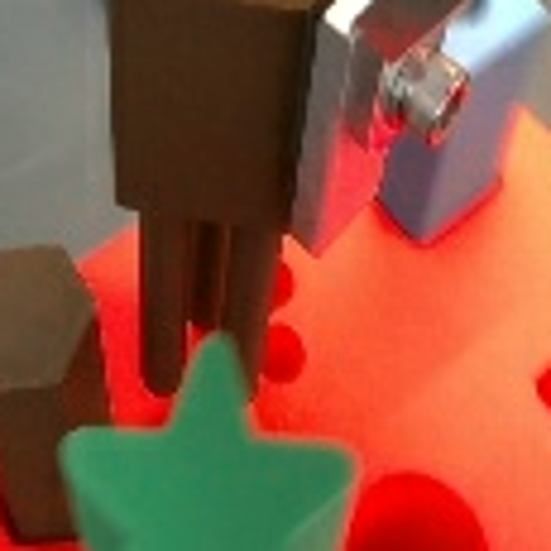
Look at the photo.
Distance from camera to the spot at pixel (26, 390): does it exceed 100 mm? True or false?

True.

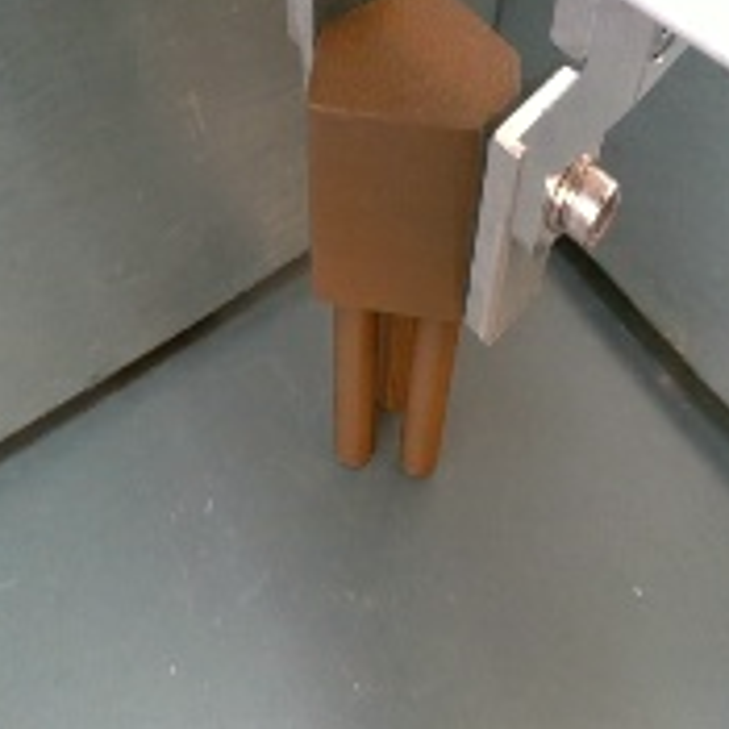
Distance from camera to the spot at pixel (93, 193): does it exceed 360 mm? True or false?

False.

